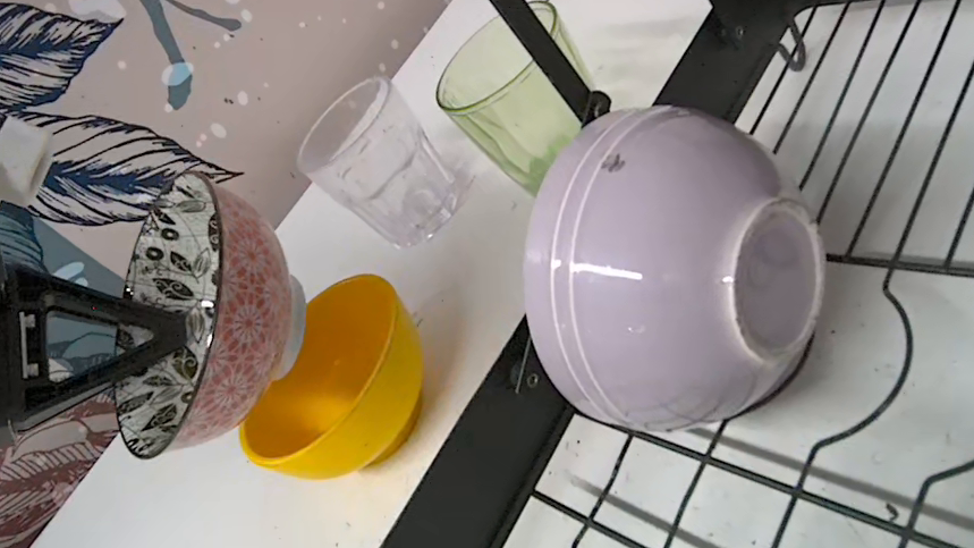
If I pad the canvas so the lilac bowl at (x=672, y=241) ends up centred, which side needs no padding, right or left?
Left
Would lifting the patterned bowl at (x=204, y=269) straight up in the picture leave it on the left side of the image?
Yes
